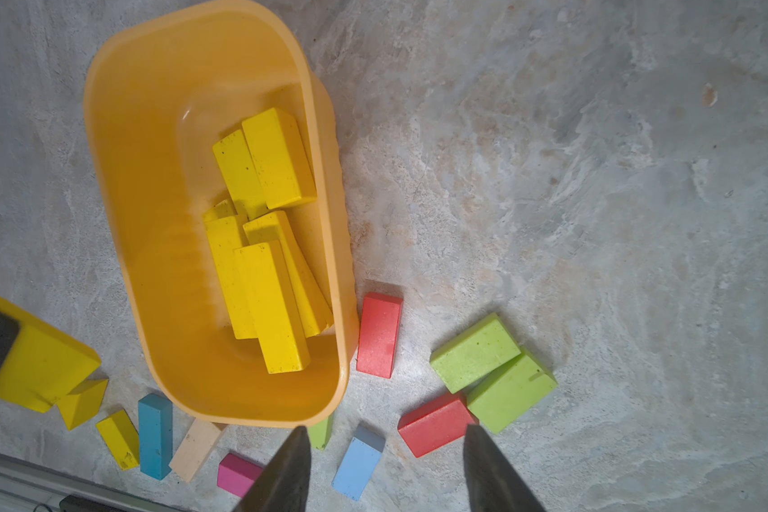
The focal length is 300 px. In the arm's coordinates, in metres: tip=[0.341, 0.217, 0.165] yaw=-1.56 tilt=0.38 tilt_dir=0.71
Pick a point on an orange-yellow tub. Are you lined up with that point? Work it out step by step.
Orange-yellow tub: pixel (191, 72)
Spot straight below the gripper: (438, 296)
Offset right in the picture ≈ -0.175 m
Offset up in the picture ≈ 0.152 m
Picture right, in the arm's axes = (cos(yaw), sin(yaw)) = (cos(-1.56), sin(-1.56)) = (0.011, -1.000)
Picture up, in the arm's axes = (-sin(yaw), cos(yaw)) = (1.000, 0.011)
Move = offset right · picture right + offset up · picture up = -0.175 · (0.011, -1.000) + 0.152 · (1.000, 0.011) = (0.150, 0.177) m
New position = tip + move = (0.341, 0.217) + (0.150, 0.177) = (0.491, 0.394) m
Distance to move = √(0.150² + 0.177²) = 0.232 m
Lined up (within 0.02 m)? 0.232 ≥ 0.02, so no
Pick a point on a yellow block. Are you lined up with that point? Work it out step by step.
Yellow block: pixel (272, 132)
Spot straight below the gripper: (438, 296)
Offset right in the picture ≈ -0.111 m
Offset up in the picture ≈ 0.110 m
Picture right, in the arm's axes = (cos(yaw), sin(yaw)) = (cos(-1.56), sin(-1.56)) = (0.011, -1.000)
Picture up, in the arm's axes = (-sin(yaw), cos(yaw)) = (1.000, 0.011)
Move = offset right · picture right + offset up · picture up = -0.111 · (0.011, -1.000) + 0.110 · (1.000, 0.011) = (0.109, 0.112) m
New position = tip + move = (0.341, 0.217) + (0.109, 0.112) = (0.450, 0.329) m
Distance to move = √(0.109² + 0.112²) = 0.156 m
Lined up (within 0.02 m)? 0.156 ≥ 0.02, so no
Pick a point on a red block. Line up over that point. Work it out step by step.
Red block: pixel (434, 424)
Spot straight below the gripper: (438, 296)
Offset right in the picture ≈ 0.001 m
Offset up in the picture ≈ -0.096 m
Picture right, in the arm's axes = (cos(yaw), sin(yaw)) = (cos(-1.56), sin(-1.56)) = (0.011, -1.000)
Picture up, in the arm's axes = (-sin(yaw), cos(yaw)) = (1.000, 0.011)
Move = offset right · picture right + offset up · picture up = 0.001 · (0.011, -1.000) + (-0.096) · (1.000, 0.011) = (-0.096, -0.002) m
New position = tip + move = (0.341, 0.217) + (-0.096, -0.002) = (0.245, 0.215) m
Distance to move = √((-0.096)² + (-0.002)²) = 0.096 m
Lined up to begin with (within 0.02 m)? 0.096 ≥ 0.02, so no
